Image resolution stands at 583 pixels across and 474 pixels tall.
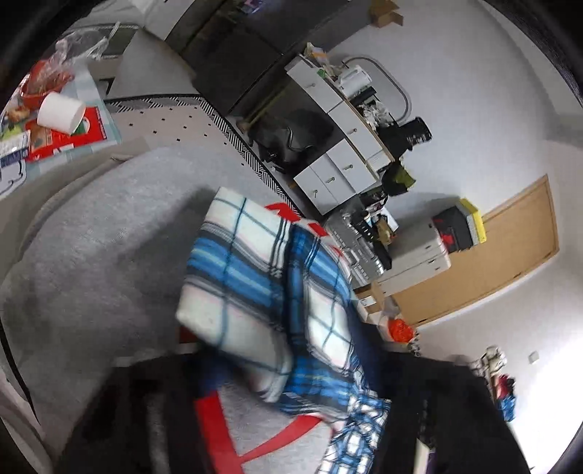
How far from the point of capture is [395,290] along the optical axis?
1518 millimetres

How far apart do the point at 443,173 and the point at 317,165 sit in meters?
1.008

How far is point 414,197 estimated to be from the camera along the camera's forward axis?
156.1 cm

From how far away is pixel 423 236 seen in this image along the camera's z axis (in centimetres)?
136.9

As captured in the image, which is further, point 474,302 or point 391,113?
point 474,302

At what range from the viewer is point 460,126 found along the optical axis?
44.08 inches

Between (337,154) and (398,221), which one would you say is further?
(398,221)

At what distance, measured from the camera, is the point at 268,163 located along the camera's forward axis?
144.8 centimetres

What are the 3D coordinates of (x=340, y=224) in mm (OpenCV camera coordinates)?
(277, -143, 1238)

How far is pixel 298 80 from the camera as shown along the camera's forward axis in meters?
1.020

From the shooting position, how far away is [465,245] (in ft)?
4.118

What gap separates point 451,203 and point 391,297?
43.47 inches

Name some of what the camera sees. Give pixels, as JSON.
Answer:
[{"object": "paper roll", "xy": [60, 111]}]

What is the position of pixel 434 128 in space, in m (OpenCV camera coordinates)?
(1.051, -0.886, 1.227)

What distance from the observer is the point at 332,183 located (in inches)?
52.80

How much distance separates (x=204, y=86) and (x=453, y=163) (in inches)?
75.28

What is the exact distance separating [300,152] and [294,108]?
0.442 metres
